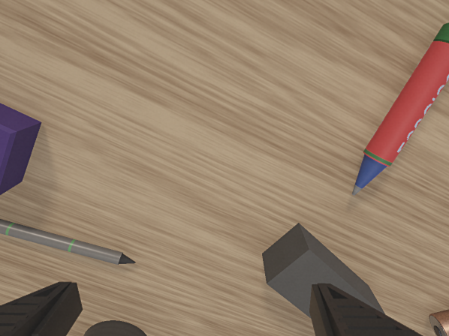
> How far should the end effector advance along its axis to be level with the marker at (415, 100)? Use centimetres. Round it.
6 centimetres
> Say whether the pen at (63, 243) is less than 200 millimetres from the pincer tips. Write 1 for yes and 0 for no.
1
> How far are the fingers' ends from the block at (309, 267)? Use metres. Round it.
0.08 metres
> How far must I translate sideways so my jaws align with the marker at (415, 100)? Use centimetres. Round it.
Right by 9 centimetres
